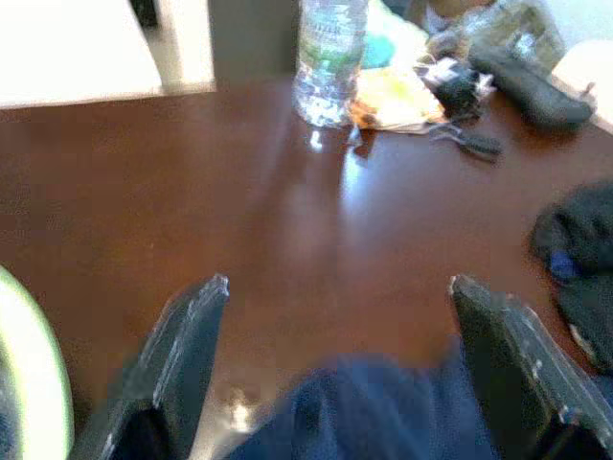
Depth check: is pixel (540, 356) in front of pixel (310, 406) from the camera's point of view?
yes
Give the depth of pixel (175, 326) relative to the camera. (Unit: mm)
82
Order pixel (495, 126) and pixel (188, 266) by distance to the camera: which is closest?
pixel (188, 266)
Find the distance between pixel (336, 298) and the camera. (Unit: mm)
297
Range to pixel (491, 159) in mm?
435
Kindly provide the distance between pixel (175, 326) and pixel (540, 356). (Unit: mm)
73
